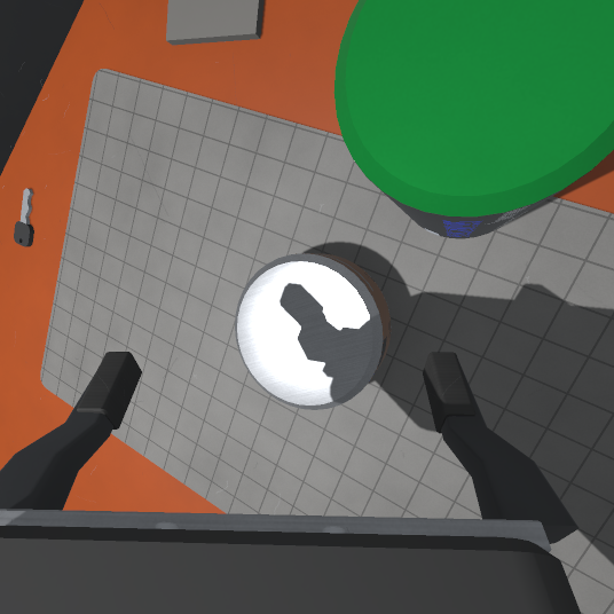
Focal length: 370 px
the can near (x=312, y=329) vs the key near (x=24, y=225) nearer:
The can
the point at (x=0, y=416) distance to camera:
14.4 inches
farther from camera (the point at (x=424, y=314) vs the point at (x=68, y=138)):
The point at (x=68, y=138)
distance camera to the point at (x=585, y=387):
7.2 inches
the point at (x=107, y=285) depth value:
11.4 inches
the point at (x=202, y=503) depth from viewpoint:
11.2 inches
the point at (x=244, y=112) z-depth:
9.0 inches
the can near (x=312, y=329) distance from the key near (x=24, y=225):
11.1 inches
